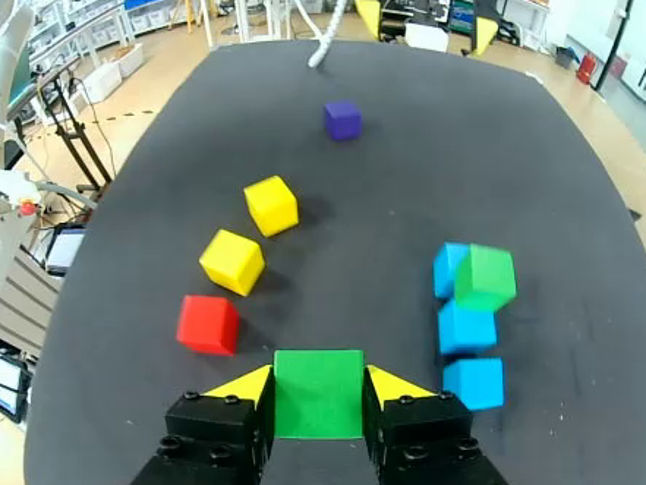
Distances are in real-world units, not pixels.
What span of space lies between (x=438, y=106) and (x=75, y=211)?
74.09 inches

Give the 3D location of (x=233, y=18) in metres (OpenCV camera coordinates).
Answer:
(-1.099, -2.750, 2.938)

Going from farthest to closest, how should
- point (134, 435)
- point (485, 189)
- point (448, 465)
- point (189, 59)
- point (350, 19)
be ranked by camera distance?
point (350, 19), point (189, 59), point (485, 189), point (134, 435), point (448, 465)

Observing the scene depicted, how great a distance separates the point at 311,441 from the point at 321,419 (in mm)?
99

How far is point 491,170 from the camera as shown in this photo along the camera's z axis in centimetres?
29.7

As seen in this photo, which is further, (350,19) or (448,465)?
(350,19)

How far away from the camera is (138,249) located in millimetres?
241

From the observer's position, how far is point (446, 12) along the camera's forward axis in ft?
8.47

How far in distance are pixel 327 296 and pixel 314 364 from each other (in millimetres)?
118

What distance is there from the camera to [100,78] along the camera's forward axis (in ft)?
6.19

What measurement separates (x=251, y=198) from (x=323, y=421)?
17.9 centimetres

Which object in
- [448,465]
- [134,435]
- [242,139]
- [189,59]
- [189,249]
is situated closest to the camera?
[448,465]

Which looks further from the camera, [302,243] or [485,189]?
[485,189]

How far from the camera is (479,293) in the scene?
0.16 metres

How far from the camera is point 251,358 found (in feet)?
0.63

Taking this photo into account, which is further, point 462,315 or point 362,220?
point 362,220

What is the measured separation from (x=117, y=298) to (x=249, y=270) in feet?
0.40

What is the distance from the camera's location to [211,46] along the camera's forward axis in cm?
185.5

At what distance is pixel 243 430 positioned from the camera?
0.206 ft

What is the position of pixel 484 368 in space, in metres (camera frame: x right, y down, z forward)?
(0.097, 0.075, 0.157)

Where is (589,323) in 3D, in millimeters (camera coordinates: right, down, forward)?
(240, 69, 195)

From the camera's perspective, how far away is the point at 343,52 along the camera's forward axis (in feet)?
1.53

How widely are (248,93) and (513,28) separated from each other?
435.0cm
